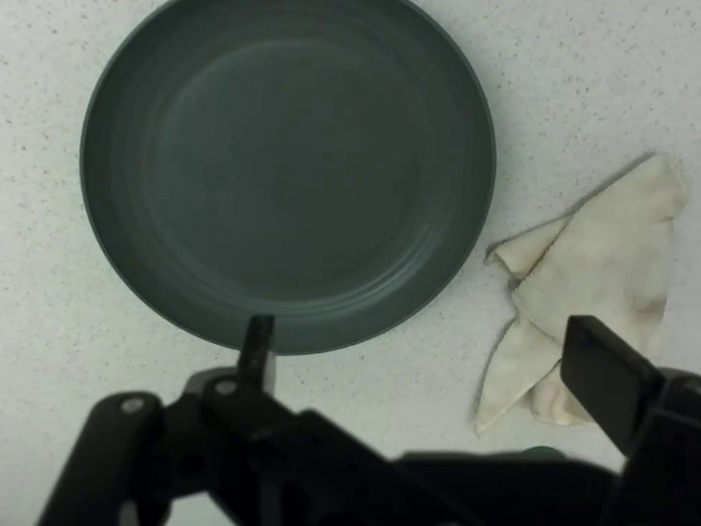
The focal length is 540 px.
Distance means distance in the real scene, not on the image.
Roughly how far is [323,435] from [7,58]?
0.314m

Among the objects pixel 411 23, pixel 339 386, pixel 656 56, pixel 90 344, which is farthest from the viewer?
pixel 339 386

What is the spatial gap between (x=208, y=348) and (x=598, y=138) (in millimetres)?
320

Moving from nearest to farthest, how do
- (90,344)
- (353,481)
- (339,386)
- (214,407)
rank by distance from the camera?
(353,481)
(214,407)
(90,344)
(339,386)

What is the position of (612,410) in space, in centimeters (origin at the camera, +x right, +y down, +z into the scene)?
(6.5, 3.7, 13.8)

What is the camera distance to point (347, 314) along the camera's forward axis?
1.296 feet

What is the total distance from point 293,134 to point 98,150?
0.388ft

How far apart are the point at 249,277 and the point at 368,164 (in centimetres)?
11.8

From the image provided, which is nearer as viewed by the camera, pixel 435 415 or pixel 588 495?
pixel 588 495

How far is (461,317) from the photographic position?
17.09 inches

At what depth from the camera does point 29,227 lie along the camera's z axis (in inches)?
13.64

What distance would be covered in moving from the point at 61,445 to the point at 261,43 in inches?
14.95

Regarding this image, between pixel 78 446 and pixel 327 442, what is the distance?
4.5 centimetres

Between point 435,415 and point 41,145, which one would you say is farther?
point 435,415

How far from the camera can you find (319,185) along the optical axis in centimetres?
35.6

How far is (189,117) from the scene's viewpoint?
32.3 centimetres

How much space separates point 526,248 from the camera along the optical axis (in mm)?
391

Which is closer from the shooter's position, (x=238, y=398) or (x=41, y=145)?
(x=238, y=398)

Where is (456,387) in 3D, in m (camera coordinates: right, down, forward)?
(0.091, 0.108, 0.472)

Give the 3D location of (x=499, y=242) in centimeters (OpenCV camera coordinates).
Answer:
(10.9, -1.5, 40.3)

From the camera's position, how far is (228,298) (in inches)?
15.17

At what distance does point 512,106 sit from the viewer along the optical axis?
0.351 m

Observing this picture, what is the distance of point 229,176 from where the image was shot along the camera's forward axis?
34.6 centimetres
